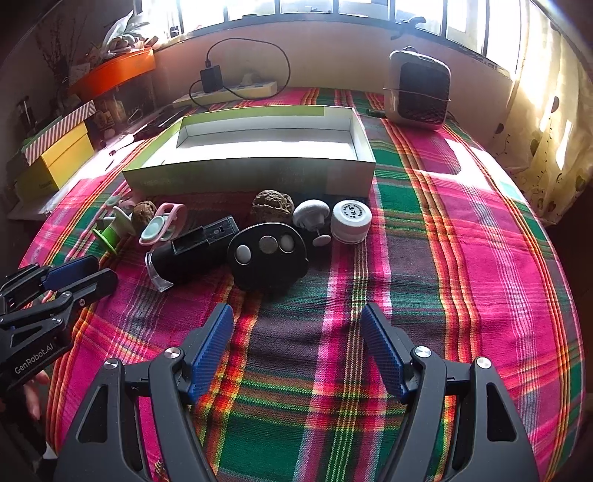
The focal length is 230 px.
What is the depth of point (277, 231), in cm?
13.4
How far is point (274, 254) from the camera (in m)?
0.130
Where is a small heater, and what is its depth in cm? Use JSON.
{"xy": [418, 81], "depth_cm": 23.5}
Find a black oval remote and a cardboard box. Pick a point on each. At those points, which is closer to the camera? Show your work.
Black oval remote: at (266, 256), depth ≈ 12.9 cm
Cardboard box: at (307, 149), depth ≈ 23.6 cm
Depths: 12.9 < 23.6
Closer: black oval remote
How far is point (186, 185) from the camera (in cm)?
18.9
